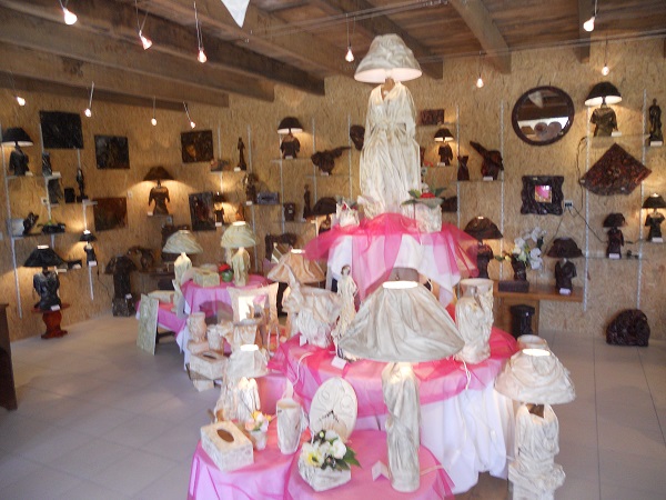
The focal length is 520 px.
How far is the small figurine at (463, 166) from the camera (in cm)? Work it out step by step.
Edge pixels: (463, 155), (463, 181)
Actual span ≈ 26.4 cm
Apparent span = 181 − 155 = 26 px
Distance = focal length × actual span ÷ apparent span = 520 × 26.4 ÷ 26 = 528.0 cm
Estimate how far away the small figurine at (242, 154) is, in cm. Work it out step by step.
Edge pixels: (241, 136), (242, 170)
Actual span ≈ 41.5 cm
Apparent span = √((242 − 241)² + (170 − 136)²) = 34 px
Distance = focal length × actual span ÷ apparent span = 520 × 41.5 ÷ 34 = 634.7 cm
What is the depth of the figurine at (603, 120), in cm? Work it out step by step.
Edge pixels: (603, 103), (603, 137)
Actual span ≈ 29.6 cm
Apparent span = 137 − 103 = 34 px
Distance = focal length × actual span ÷ apparent span = 520 × 29.6 ÷ 34 = 452.7 cm
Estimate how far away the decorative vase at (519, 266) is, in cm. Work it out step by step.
Edge pixels: (515, 256), (515, 280)
Actual span ≈ 23.6 cm
Apparent span = 280 − 256 = 24 px
Distance = focal length × actual span ÷ apparent span = 520 × 23.6 ÷ 24 = 511.3 cm
